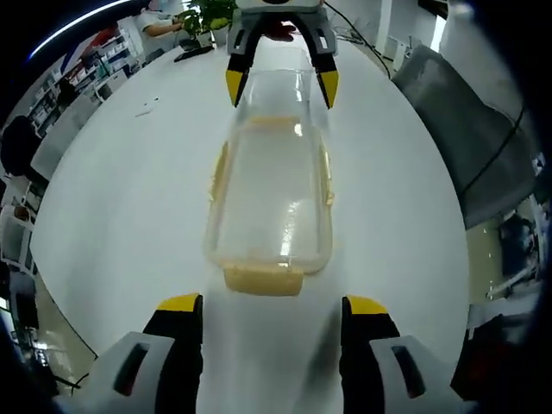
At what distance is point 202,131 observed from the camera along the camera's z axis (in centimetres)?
22.6

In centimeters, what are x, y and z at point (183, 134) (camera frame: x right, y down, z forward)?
(-13.4, -11.8, 22.8)

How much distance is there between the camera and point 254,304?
0.137 meters

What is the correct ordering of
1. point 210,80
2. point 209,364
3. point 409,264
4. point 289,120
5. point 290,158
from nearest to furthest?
point 209,364 → point 409,264 → point 290,158 → point 289,120 → point 210,80

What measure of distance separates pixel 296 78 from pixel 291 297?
1.196 ft

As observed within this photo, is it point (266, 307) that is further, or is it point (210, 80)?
point (210, 80)

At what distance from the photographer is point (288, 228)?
16.1 centimetres

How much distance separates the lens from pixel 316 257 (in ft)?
0.491

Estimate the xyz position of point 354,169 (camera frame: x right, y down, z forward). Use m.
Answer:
(0.091, -0.050, 0.186)

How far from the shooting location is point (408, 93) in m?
0.293

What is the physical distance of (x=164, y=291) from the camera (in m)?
0.141

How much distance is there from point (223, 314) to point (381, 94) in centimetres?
44.3

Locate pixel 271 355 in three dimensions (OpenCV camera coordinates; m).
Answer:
(-0.002, 0.117, 0.117)

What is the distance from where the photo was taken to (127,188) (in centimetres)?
19.6

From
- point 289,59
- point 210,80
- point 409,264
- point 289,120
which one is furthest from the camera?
point 289,59

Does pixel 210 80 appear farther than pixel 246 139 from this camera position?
Yes

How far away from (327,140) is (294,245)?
0.137 meters

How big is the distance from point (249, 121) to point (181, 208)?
14.7 centimetres

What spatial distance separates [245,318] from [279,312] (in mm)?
29

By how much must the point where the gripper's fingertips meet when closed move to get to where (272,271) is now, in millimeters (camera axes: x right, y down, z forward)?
(1, -5, 15)

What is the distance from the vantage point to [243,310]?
135 millimetres

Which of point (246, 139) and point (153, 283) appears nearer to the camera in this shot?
point (153, 283)

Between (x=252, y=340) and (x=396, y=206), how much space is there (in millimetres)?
192

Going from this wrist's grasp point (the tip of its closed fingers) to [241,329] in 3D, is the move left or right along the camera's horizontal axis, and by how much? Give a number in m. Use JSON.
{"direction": "left", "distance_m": 0.024}

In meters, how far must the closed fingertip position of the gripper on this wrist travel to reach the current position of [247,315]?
0.039

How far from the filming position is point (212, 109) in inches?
9.77

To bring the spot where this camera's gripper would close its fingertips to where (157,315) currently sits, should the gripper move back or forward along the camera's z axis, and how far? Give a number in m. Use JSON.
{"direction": "back", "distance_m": 0.054}
